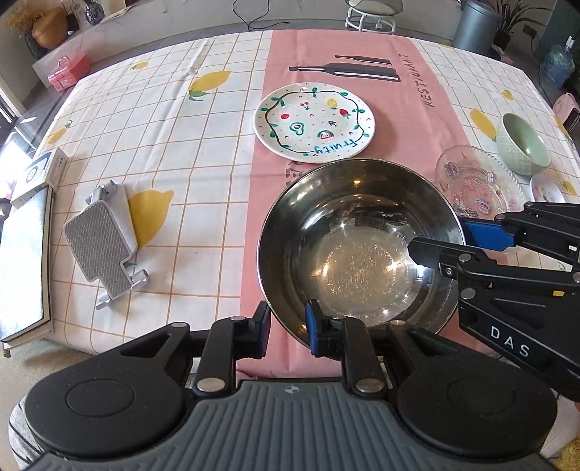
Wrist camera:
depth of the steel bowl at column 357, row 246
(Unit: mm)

Around 176 mm.

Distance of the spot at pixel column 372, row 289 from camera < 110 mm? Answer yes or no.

No.

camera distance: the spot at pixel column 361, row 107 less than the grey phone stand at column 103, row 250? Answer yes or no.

No.

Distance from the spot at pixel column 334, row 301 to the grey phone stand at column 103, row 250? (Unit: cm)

Around 21.7 cm.

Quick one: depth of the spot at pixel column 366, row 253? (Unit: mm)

Around 175 mm.

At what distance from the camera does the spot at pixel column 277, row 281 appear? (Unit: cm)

Around 15.6 cm.

